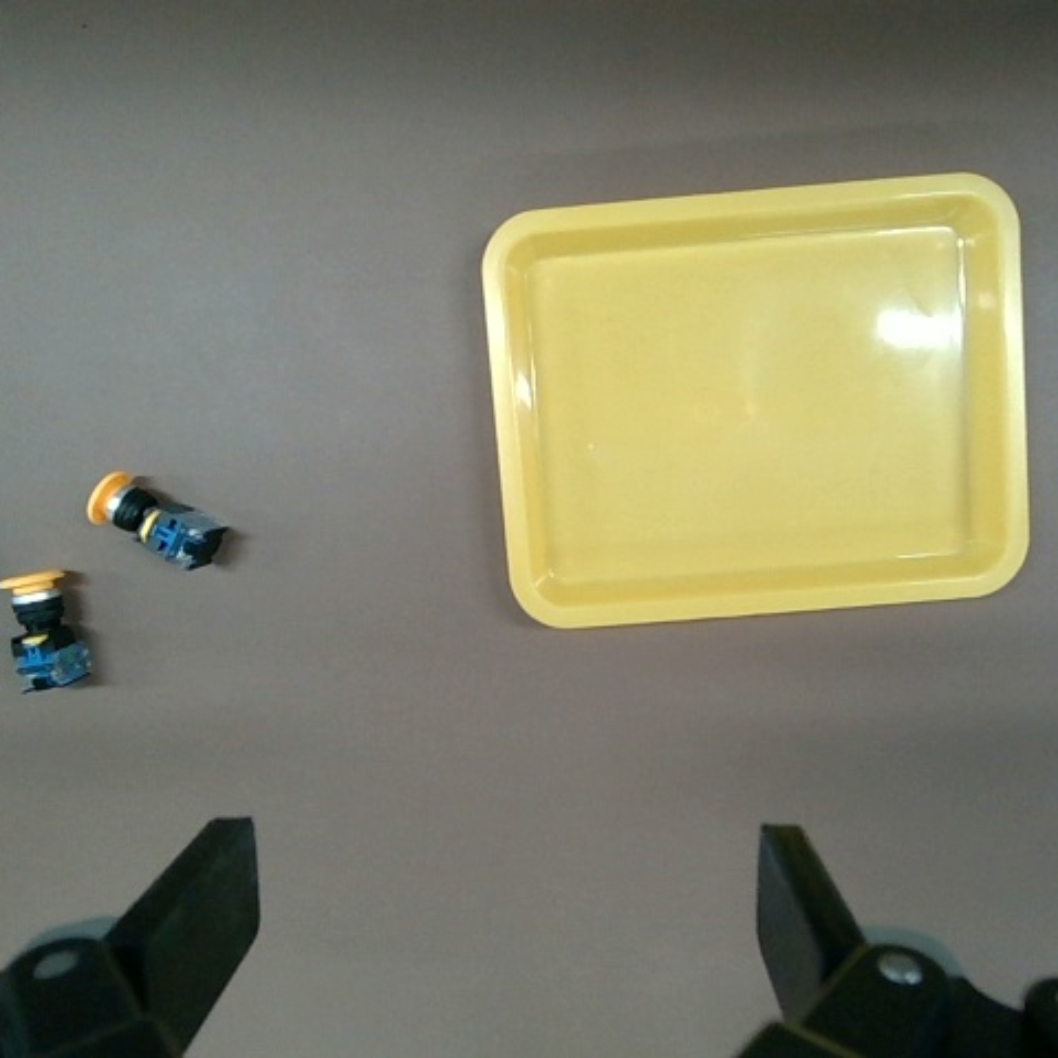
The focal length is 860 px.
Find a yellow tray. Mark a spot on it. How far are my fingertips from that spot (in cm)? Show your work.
Where the fingertips would meet: at (515, 842), depth ≈ 16.4 cm
Yellow tray: at (754, 397), depth ≈ 56.2 cm
Ahead = object depth - fingertip depth = 56.2 - 16.4 = 39.8 cm
Right of the fingertips ≈ 13.1 cm
Down from the fingertips ≈ -14.8 cm
Straight-line distance = sqrt(ahead^2 + right^2 + down^2) = sqrt(39.8^2 + 13.1^2 + (-14.8)^2) = 44.4 cm
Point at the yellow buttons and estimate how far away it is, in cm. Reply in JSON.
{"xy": [42, 629], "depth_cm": 56.5}
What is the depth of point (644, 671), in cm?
58.3
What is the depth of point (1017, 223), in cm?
52.4
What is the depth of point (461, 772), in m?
0.595
